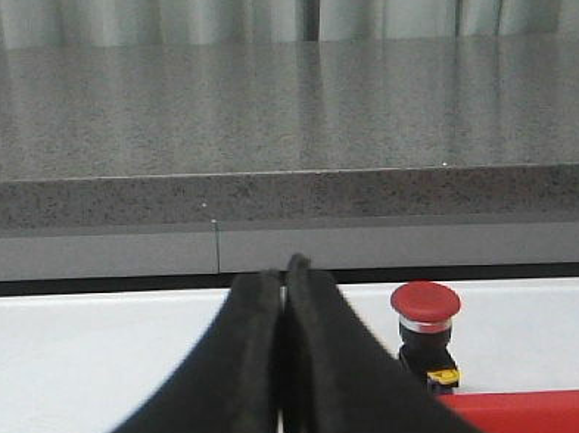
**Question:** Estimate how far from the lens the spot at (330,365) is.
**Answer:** 3 inches

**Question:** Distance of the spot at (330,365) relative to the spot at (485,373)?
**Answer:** 16 inches

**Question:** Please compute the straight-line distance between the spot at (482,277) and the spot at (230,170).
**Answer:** 9 inches

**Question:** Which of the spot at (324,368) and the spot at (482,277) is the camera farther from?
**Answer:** The spot at (482,277)

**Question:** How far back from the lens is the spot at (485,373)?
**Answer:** 19 inches

